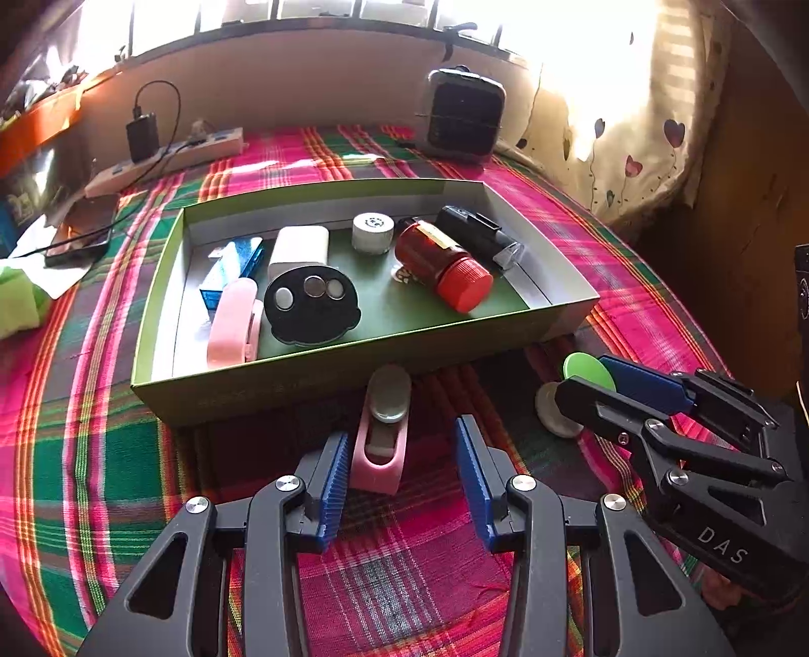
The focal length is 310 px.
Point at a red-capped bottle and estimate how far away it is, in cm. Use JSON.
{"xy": [445, 266], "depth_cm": 16.3}
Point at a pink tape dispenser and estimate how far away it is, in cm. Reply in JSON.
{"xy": [382, 445], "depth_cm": 10.7}
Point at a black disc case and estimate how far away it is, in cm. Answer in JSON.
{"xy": [311, 306], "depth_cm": 14.1}
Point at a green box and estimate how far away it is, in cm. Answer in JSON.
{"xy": [283, 384], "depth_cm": 11.0}
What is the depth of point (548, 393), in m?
0.152
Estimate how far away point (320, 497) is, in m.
0.073
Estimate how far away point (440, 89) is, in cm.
29.4
